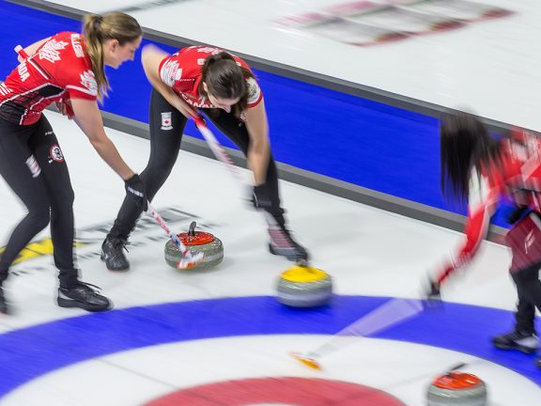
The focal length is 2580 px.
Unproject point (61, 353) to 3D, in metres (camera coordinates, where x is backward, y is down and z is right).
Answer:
(-10.69, 0.62, -0.86)

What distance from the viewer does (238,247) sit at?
1318cm

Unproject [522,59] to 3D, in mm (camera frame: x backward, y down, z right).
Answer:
(-18448, -1023, 1802)

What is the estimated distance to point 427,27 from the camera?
19825 millimetres

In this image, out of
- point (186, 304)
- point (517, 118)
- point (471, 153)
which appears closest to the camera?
point (471, 153)

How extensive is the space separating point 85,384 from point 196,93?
1.87 m

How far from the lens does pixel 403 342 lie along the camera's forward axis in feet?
36.4

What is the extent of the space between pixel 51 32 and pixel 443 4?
160 inches

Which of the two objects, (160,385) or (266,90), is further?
(266,90)

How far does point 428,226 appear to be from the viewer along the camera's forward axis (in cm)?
1380

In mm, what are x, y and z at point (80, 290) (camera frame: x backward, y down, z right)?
(-11471, 390, -845)

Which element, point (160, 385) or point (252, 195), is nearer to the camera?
point (160, 385)

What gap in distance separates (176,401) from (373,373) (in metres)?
0.97

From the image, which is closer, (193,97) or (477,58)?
(193,97)

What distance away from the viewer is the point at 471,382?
378 inches

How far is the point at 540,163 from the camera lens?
386 inches

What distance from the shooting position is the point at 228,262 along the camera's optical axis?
42.0ft

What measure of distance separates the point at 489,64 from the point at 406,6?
284cm

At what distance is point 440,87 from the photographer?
55.9 feet

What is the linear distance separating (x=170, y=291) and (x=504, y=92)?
5489 mm

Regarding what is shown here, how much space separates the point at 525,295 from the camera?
10.4m

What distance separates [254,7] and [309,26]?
1040mm

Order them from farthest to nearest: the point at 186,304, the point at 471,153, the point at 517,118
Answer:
the point at 517,118 → the point at 186,304 → the point at 471,153
